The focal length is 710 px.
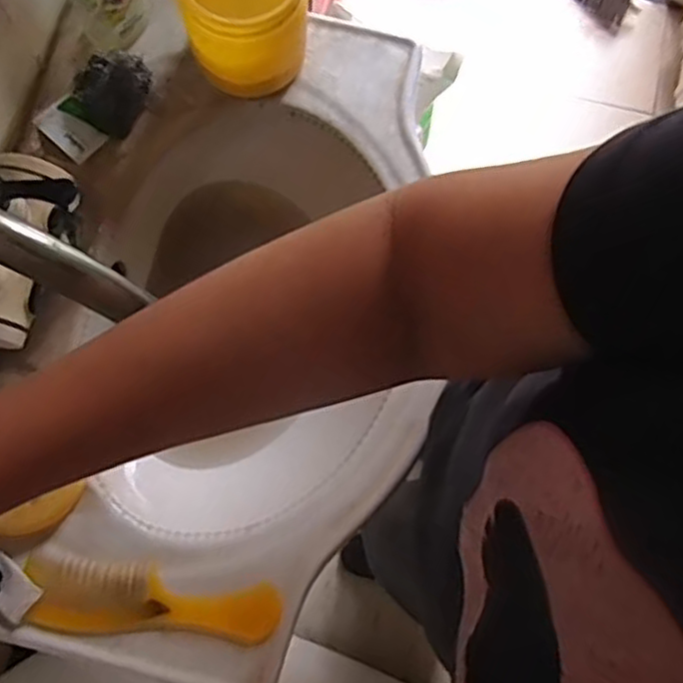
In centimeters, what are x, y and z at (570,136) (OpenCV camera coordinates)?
(50.8, -45.9, 155.5)

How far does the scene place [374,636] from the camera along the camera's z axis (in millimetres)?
1294

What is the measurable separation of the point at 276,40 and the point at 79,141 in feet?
0.697

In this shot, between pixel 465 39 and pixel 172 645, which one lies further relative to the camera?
pixel 465 39

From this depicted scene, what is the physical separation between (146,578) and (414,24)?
139.4 cm

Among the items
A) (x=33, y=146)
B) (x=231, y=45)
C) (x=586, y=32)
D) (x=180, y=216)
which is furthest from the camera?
(x=586, y=32)

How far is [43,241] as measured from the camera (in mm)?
298

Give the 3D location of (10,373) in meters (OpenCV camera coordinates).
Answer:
(-0.285, 0.027, 0.602)

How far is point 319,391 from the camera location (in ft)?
1.043

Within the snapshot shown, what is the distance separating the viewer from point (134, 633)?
1.868 feet

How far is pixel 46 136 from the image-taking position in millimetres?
630

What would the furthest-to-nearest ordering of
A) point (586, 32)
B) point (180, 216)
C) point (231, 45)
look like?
point (586, 32) → point (180, 216) → point (231, 45)

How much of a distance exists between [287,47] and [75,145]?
0.219 m

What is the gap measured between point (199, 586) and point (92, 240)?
1.014ft

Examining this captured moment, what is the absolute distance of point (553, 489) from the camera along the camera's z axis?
0.221 m

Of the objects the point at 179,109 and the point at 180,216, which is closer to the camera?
the point at 179,109

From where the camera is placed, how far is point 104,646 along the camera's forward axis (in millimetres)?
567

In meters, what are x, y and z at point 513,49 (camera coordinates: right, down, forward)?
(0.393, -0.670, 1.571)

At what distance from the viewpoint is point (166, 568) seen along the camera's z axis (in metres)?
0.585

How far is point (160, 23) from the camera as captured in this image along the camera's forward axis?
25.60 inches

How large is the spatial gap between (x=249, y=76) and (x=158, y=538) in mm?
405

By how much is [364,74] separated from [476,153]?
101.2cm

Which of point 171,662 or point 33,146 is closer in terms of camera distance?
point 171,662
